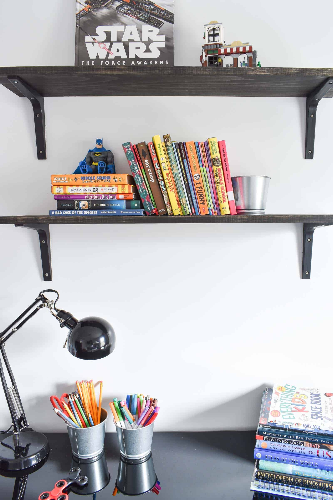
* **the lego building model near 224,50 distance from lens (m):** 1.064
* **true width of the yellow pencil near 100,401 (m):** 0.007
* **the batman action figure near 97,161–the yellow pencil near 100,401 distance (m):** 0.619
* **width of the lamp shade dome near 91,338 (m):** 0.113
* **the galvanized tin cup near 88,438 real width (m):** 0.106
* **the batman action figure near 97,161 actual length (m):** 0.111
